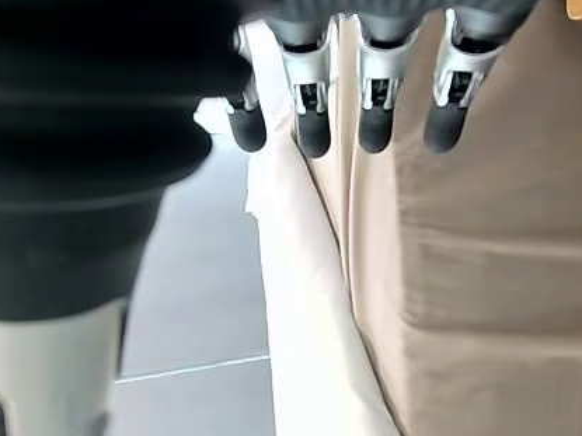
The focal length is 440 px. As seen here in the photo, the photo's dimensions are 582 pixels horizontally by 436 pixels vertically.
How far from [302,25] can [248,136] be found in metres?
0.055

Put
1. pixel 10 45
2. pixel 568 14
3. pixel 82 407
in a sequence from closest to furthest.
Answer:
1. pixel 10 45
2. pixel 82 407
3. pixel 568 14

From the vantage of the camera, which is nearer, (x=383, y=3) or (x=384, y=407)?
(x=383, y=3)

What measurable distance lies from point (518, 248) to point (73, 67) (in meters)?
0.474

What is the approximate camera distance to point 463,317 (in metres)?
0.451

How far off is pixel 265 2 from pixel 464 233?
42.3 cm

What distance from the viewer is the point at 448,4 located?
8.1 centimetres

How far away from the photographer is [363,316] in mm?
524

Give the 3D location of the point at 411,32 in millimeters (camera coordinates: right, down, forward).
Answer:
(33, -50, 120)

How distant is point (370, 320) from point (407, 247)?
0.111 metres

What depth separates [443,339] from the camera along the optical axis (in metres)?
0.452

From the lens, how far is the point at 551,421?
0.467 metres

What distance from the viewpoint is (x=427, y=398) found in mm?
463

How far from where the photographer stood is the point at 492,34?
0.342ft

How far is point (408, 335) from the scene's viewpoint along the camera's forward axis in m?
0.455

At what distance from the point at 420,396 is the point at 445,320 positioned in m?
0.087

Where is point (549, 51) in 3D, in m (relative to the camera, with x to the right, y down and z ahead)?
(0.255, -0.165, 0.432)

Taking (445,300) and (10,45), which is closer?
(10,45)

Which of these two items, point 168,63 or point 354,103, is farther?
point 354,103

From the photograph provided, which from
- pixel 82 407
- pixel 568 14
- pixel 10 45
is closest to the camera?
pixel 10 45

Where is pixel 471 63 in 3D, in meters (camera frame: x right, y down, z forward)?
(0.049, -0.042, 0.120)

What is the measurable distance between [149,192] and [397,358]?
1.489ft

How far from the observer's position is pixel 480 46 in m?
0.113
